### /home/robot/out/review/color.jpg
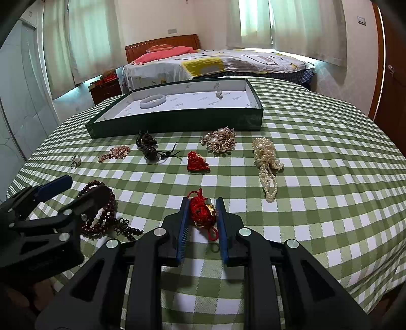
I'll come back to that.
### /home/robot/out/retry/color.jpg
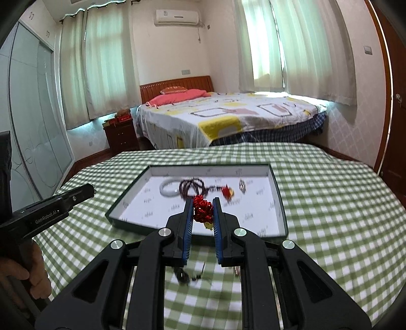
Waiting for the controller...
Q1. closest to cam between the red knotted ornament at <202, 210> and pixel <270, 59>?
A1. red knotted ornament at <202, 210>

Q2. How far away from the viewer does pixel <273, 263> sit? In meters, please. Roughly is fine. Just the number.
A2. 0.06

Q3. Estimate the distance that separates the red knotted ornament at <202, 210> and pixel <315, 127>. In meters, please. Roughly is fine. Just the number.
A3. 1.49

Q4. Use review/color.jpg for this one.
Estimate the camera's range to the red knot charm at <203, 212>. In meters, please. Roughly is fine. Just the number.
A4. 0.11

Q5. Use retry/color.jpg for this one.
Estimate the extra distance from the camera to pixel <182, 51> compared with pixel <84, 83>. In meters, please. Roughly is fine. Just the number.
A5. 0.69

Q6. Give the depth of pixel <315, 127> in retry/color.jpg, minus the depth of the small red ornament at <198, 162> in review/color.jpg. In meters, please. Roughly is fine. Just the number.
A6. 0.96

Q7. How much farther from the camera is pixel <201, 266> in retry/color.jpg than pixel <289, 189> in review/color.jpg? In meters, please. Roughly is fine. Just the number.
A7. 0.06

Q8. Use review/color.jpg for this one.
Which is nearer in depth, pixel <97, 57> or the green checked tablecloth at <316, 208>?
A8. green checked tablecloth at <316, 208>

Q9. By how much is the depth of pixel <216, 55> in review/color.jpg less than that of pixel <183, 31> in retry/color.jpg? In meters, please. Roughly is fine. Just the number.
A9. 1.40

